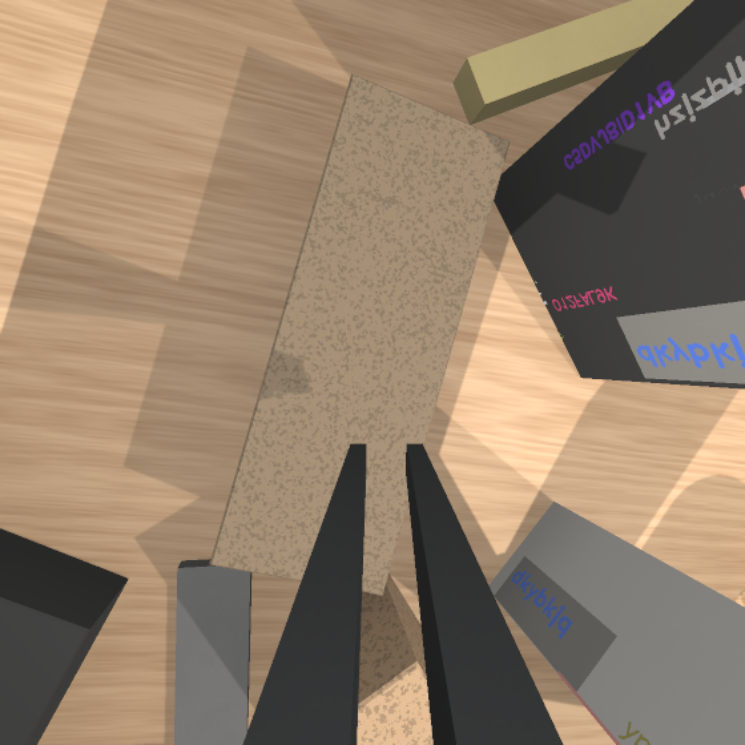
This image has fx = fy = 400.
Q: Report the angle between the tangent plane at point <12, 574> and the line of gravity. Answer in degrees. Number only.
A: 0
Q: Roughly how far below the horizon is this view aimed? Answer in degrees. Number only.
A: 79
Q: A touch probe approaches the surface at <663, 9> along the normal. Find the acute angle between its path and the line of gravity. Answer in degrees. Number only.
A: 0
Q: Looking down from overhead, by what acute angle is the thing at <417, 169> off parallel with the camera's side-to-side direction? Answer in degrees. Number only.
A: 74
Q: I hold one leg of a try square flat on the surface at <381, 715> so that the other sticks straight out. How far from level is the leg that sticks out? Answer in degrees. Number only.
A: 90
